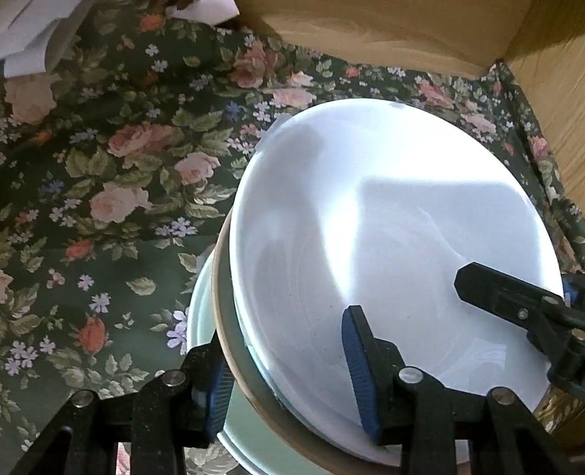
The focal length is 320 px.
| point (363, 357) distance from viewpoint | 8.8 centimetres |
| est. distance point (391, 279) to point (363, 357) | 6.0 centimetres |
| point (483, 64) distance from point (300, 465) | 57.2 centimetres |
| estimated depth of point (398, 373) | 7.6 centimetres |
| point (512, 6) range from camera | 29.2 centimetres |
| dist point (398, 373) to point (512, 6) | 53.8 centimetres |
